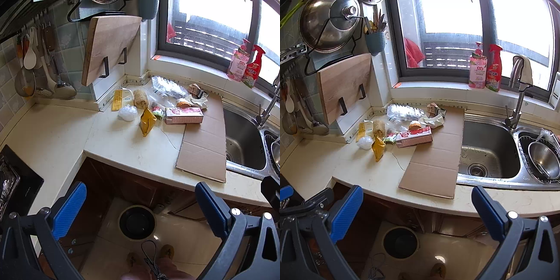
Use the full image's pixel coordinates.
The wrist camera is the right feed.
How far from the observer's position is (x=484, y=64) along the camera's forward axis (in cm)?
54.5

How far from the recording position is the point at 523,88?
374 mm

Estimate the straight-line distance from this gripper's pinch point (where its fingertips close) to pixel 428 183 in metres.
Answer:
0.261

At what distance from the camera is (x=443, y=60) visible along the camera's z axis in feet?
2.328

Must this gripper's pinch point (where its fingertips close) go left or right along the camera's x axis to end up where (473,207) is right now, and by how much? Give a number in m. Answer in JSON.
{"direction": "right", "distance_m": 0.151}

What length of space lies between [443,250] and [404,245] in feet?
0.992

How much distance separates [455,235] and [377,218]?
23.28 inches

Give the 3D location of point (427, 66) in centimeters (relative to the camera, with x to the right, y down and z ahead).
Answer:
(5.2, -48.0, 76.1)

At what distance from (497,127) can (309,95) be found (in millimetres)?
932

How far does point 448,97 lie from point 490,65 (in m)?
0.317

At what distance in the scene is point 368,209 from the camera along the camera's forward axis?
728 millimetres

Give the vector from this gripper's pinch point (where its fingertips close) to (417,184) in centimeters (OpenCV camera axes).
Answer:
(-0.4, 8.8, 24.5)

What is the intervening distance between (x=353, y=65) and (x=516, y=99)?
82.3 cm

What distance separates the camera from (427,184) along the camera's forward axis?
0.370 metres

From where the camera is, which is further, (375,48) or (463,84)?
(463,84)

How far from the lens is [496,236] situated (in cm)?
6.1

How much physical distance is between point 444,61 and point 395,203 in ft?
2.653

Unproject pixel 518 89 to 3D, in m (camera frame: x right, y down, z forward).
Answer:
(0.618, -0.330, 0.612)

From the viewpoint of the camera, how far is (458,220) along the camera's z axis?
415 mm

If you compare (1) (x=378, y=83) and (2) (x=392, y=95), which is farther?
(2) (x=392, y=95)

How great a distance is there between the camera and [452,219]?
0.418 metres

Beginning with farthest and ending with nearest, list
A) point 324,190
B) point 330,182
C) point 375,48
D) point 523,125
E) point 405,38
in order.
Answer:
point 405,38
point 523,125
point 375,48
point 330,182
point 324,190

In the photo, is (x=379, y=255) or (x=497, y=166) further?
(x=379, y=255)

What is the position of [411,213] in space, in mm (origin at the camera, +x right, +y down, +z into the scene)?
(-32, 275, 435)

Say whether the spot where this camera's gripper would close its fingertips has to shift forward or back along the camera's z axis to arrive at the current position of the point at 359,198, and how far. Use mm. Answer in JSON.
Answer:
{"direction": "back", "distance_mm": 24}

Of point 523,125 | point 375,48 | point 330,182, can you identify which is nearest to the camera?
point 330,182

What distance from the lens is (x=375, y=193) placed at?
0.369 meters
